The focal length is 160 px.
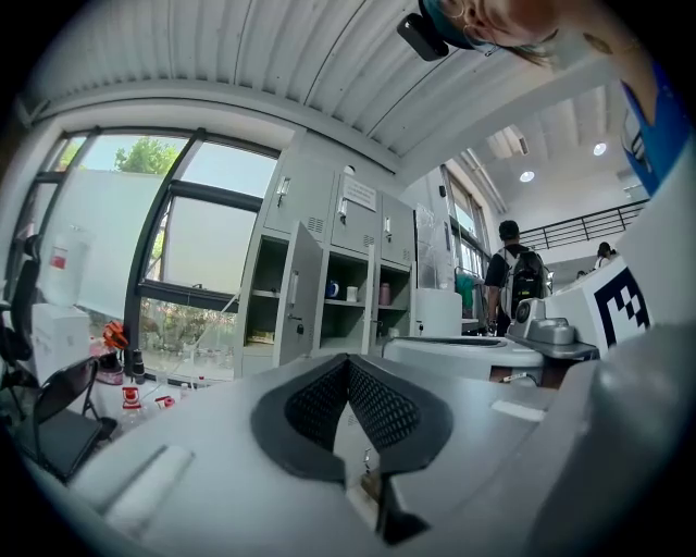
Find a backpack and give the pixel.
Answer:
(522, 277)

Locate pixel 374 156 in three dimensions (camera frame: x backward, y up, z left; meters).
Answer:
(-1.566, 1.319, -0.293)

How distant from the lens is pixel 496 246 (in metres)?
4.305

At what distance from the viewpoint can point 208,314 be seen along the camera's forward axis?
3.532 feet

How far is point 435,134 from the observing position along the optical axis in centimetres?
126.8

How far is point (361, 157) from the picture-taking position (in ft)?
5.127

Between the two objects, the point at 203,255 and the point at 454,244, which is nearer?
the point at 203,255

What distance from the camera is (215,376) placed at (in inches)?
35.95

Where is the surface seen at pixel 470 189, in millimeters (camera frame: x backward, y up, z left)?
(-4049, 2658, -3780)

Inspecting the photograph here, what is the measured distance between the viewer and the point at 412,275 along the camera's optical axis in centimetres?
73.0

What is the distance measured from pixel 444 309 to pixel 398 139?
5.981ft

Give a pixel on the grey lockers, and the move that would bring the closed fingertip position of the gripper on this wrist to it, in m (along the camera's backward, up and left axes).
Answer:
[348, 282], offset (-0.899, 0.012, 0.005)

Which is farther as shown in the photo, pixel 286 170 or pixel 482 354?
pixel 286 170

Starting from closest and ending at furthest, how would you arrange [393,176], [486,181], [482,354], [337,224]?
[482,354], [337,224], [393,176], [486,181]

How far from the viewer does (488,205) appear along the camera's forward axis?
4.625 meters

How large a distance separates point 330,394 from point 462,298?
266.0 centimetres

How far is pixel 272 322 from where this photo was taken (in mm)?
933

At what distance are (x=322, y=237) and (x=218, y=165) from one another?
1469 mm

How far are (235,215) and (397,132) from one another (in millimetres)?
1828
